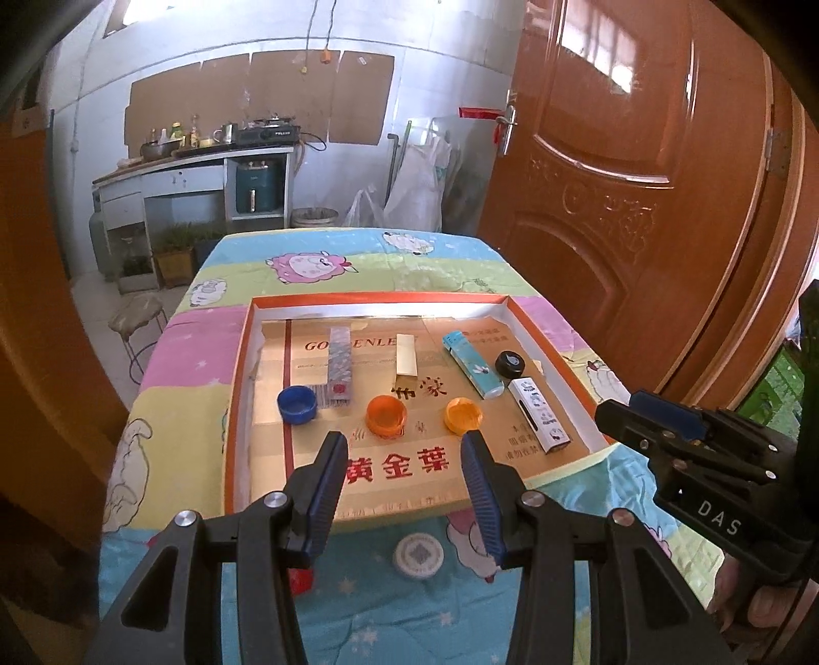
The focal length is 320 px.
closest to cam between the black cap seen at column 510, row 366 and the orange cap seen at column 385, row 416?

the orange cap

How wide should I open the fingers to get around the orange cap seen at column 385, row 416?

3 cm

